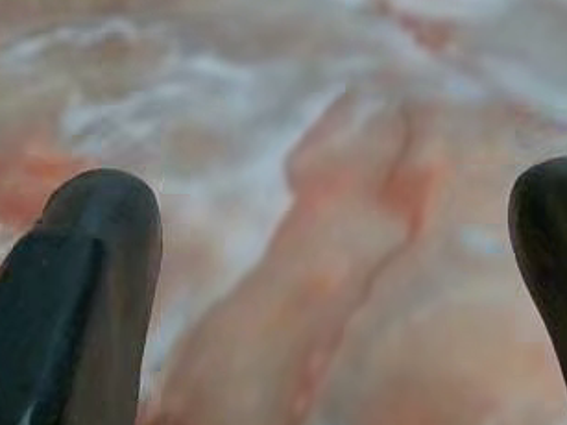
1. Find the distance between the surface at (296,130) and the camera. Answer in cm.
25.9 centimeters
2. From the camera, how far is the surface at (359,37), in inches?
12.0 inches
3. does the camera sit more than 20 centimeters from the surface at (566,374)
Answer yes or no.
no
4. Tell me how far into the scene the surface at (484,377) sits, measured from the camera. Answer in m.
0.185 meters
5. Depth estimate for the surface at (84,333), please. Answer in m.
0.063 meters
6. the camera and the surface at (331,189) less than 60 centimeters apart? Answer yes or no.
yes
